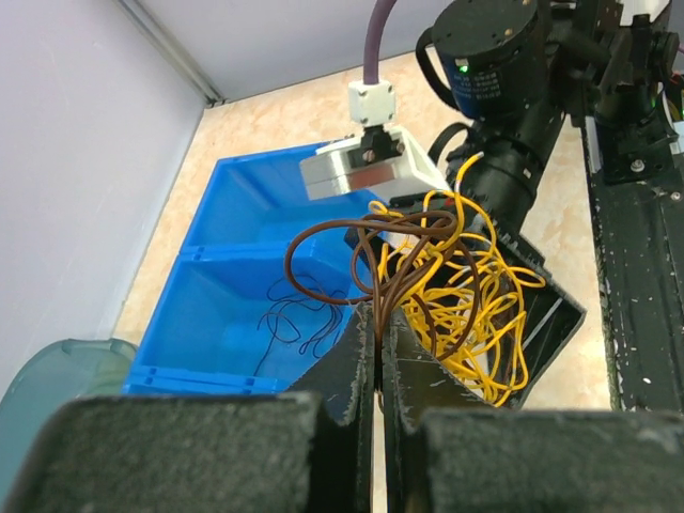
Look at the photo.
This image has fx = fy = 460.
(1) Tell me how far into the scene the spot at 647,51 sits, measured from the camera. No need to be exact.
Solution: 41 cm
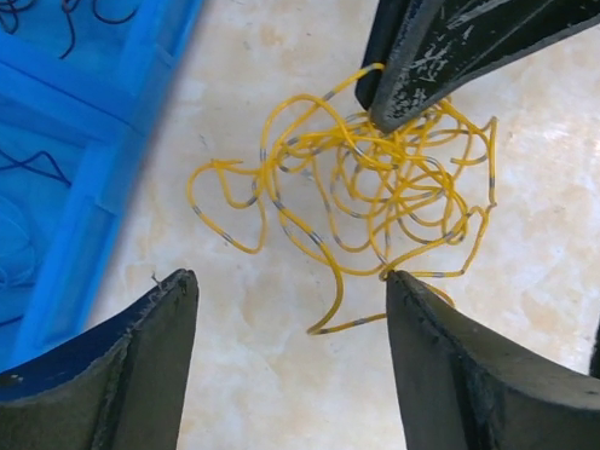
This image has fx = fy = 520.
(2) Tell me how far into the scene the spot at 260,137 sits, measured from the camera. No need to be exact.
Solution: 30 cm
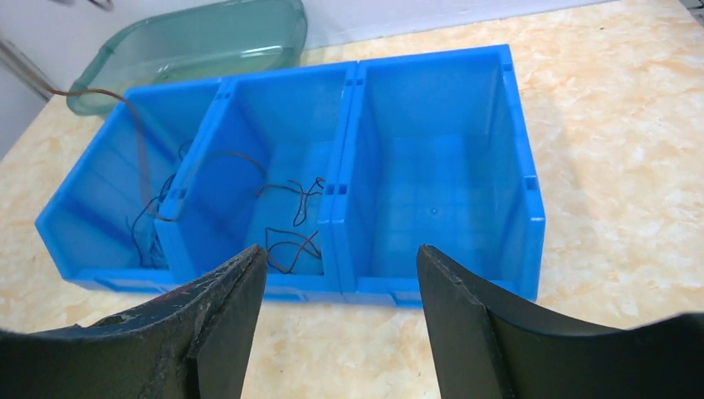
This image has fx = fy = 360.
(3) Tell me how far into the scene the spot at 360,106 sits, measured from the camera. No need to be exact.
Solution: 34 cm
